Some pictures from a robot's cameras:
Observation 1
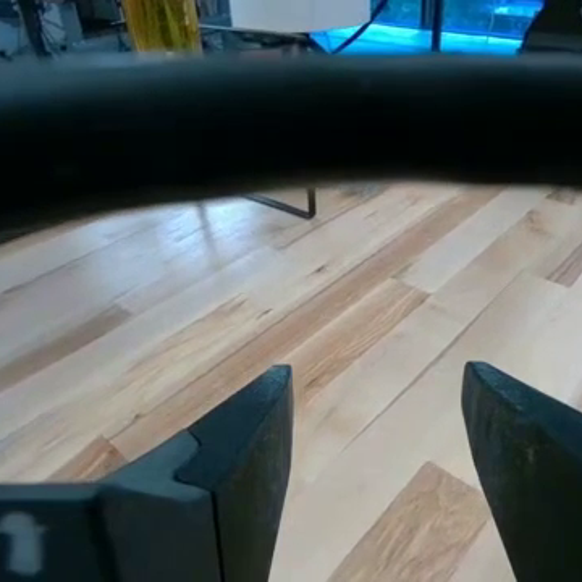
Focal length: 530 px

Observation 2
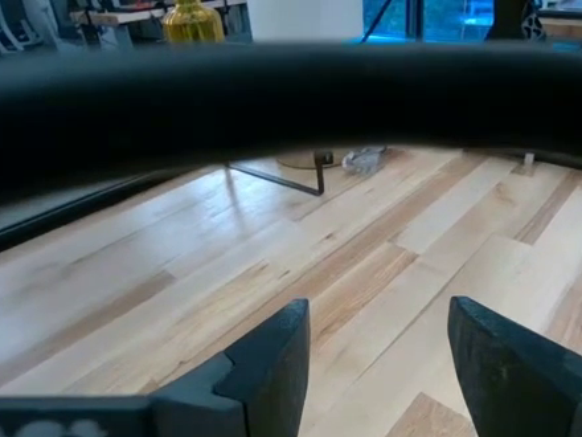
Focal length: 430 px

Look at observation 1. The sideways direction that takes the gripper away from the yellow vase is right.
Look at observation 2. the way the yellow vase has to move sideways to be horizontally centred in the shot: right.
